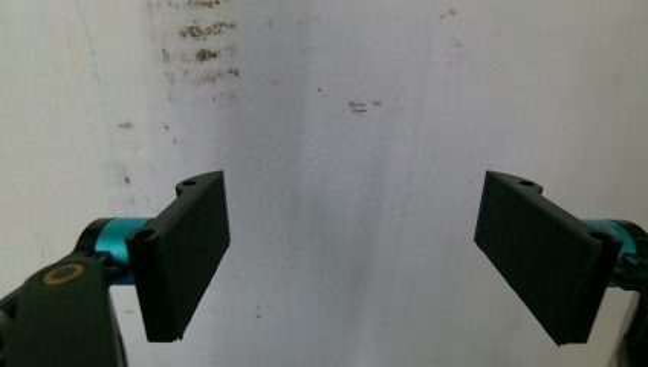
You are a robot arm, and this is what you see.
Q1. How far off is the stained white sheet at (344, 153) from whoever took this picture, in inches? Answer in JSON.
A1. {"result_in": 6.8}

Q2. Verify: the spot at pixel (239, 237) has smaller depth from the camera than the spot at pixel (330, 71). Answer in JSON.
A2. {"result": false}

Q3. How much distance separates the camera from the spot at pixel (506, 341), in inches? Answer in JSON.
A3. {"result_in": 7.9}

